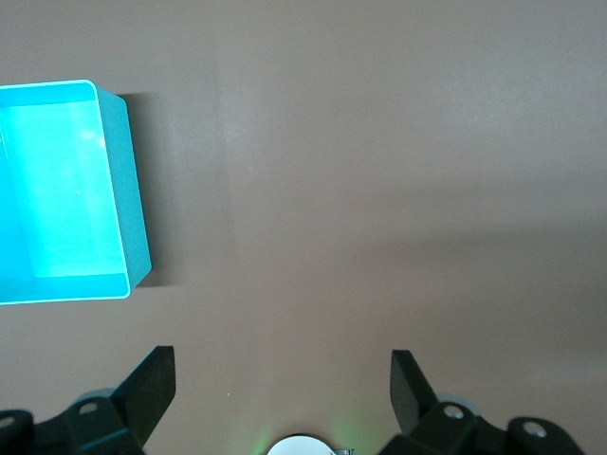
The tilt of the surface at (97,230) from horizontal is 1°.
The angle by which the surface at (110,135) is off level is 86°.
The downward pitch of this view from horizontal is 78°.
